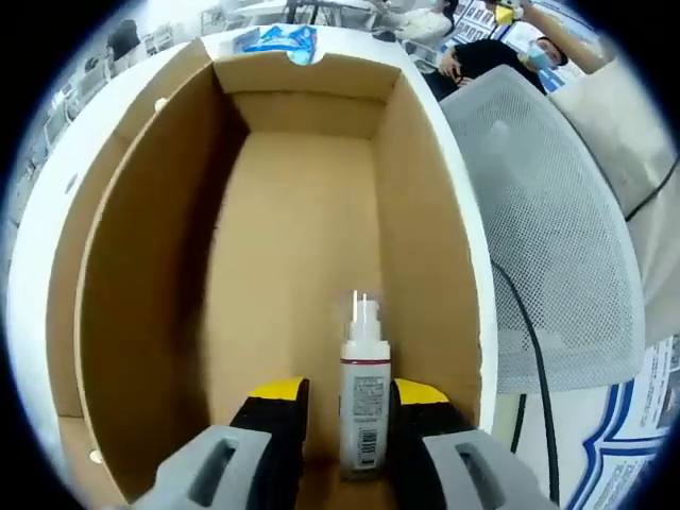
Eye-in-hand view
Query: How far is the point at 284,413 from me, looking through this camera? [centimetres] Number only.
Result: 7.2
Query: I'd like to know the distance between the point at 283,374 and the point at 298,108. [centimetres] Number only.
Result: 21.2
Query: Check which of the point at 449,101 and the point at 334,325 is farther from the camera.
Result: point at 449,101
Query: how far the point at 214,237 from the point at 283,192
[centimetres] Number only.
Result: 6.4
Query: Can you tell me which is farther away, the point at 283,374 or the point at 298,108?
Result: point at 298,108
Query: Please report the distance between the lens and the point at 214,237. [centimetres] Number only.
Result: 14.1
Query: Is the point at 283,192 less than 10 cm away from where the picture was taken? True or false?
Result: false
